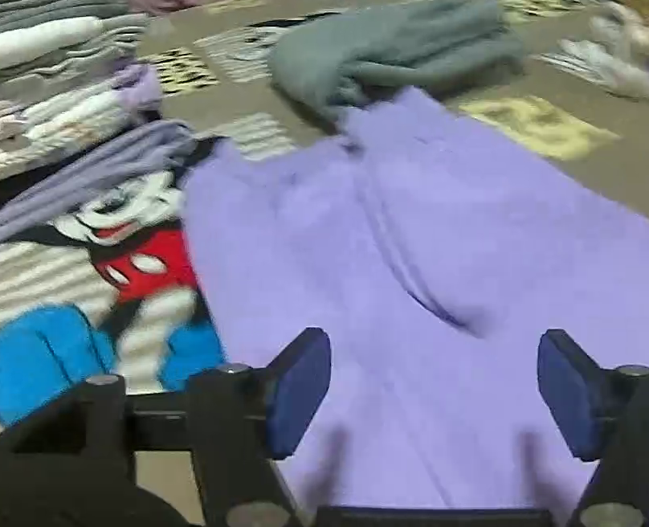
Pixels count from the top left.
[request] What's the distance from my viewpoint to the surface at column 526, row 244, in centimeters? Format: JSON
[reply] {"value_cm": 28.3}
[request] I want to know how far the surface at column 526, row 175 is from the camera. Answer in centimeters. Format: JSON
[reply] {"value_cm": 33.5}
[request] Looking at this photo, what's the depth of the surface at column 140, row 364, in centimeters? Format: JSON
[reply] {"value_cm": 28.1}
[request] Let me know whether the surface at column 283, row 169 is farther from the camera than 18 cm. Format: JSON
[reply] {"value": true}
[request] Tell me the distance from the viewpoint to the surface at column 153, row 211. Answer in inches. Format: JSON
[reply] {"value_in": 16.3}
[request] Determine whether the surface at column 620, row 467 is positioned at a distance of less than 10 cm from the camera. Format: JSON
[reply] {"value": true}
